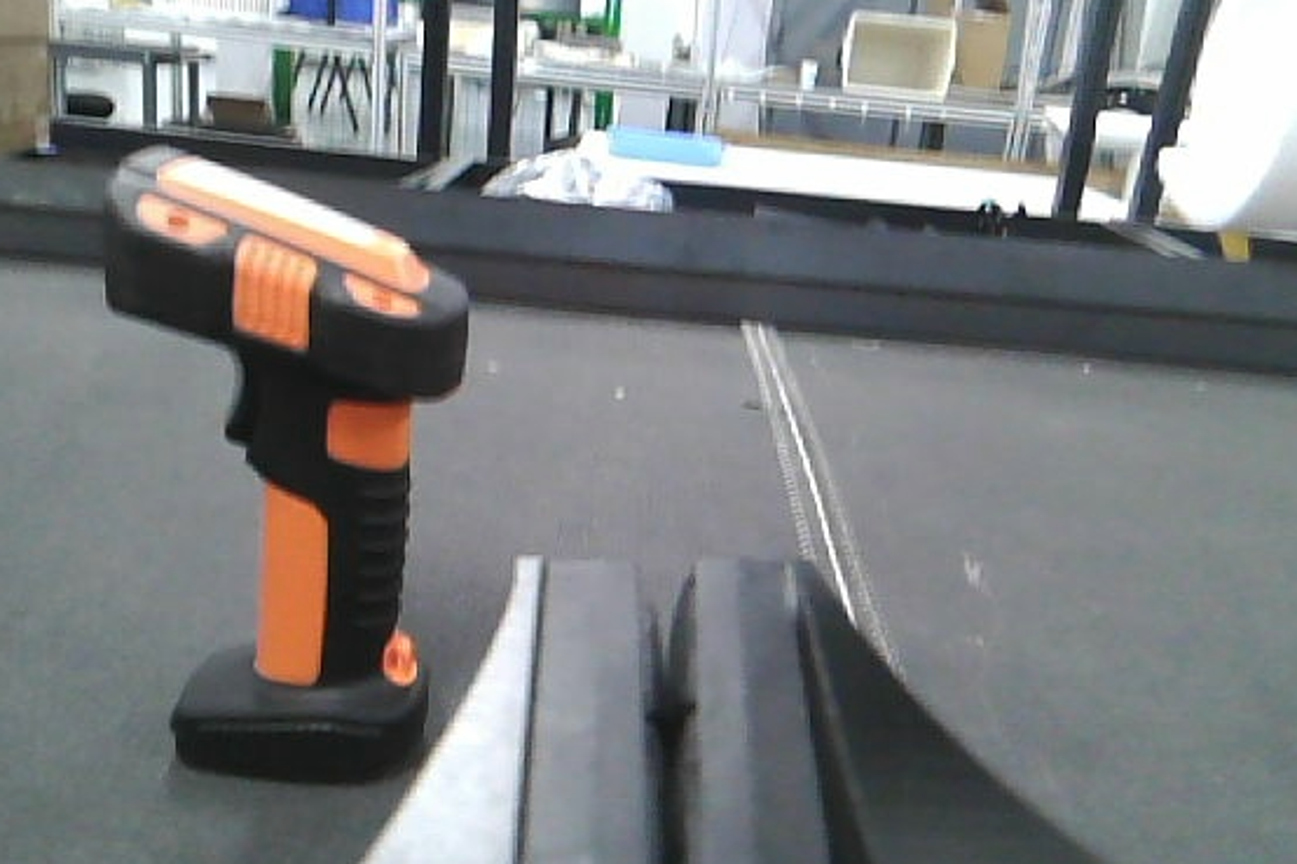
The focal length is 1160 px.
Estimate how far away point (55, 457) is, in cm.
60.5
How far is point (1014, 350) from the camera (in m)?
0.952
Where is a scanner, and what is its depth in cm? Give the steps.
Pixel: (303, 485)
Edges: (286, 190), (286, 773)
Size in pixels = 773 - 190 = 583 px
True size ≈ 18.2 cm
Distance = focal length * true size / size in pixels = 1160 * 18.2 / 583 = 36.2 cm
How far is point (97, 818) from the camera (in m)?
0.352
